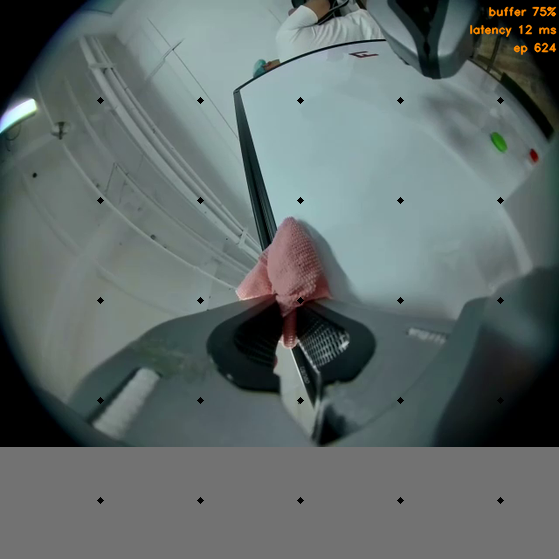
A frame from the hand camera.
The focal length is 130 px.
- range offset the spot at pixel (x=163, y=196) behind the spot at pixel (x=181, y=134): 1.1 feet
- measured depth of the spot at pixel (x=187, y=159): 4.6 feet
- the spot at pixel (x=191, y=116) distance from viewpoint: 3.5 feet
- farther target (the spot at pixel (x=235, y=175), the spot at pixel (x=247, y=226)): the spot at pixel (x=247, y=226)
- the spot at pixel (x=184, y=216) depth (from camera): 5.8 feet
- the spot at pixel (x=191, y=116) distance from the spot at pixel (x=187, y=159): 1.8 feet
